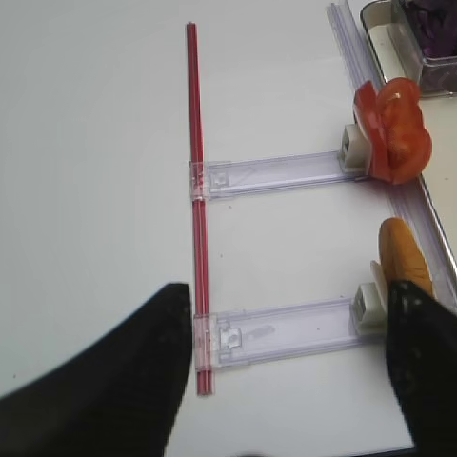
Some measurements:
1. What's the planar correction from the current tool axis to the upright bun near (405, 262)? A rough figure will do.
Right 7 cm and down 5 cm
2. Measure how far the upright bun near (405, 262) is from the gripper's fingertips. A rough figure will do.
Approximately 15 cm
